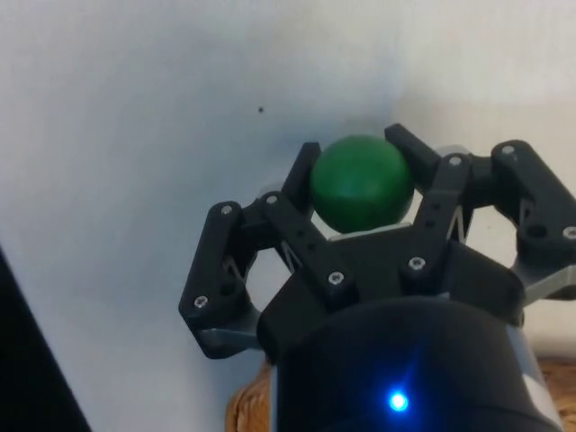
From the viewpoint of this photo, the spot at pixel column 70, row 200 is 0.32 m away.
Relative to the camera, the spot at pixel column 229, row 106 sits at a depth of 0.28 m.
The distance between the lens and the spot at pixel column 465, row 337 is 0.11 m.
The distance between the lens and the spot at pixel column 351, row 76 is 0.26 m.
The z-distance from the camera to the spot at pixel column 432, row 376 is 0.10 m.
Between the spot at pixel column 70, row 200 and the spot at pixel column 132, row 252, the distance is 0.05 m.
